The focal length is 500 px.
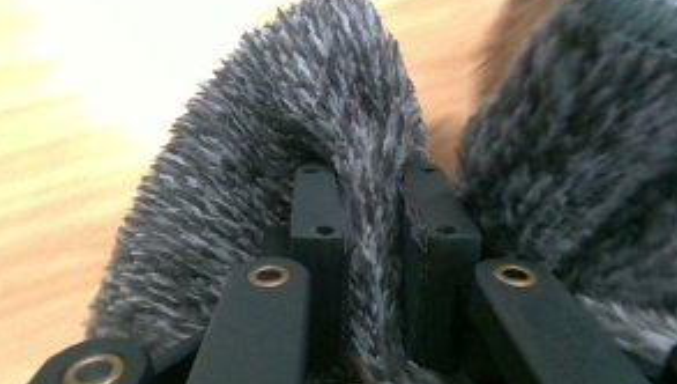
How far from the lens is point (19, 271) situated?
20.5 centimetres

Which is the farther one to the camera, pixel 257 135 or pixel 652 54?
pixel 257 135

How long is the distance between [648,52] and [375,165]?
5.1 cm

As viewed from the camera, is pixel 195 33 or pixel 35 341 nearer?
pixel 35 341

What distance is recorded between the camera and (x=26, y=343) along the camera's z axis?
0.612ft

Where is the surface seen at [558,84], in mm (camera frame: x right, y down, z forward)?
(38, -18, 87)

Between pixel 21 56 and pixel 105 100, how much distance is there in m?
0.06

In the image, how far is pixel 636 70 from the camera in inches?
3.24

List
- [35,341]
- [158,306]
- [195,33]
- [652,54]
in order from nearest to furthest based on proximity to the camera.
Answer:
[652,54] → [158,306] → [35,341] → [195,33]

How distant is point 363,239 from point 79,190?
18.9cm

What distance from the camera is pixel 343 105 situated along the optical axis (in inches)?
4.50

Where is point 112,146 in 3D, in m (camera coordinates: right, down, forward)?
(-0.116, -0.023, 0.255)

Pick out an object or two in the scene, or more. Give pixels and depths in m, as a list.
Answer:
- grey fabric (329,79): 0.119 m

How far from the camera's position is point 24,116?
260 millimetres

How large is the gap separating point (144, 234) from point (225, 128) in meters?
0.03

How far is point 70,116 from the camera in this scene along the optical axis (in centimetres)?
26.4

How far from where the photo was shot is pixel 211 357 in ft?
0.19

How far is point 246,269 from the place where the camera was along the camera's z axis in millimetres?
77
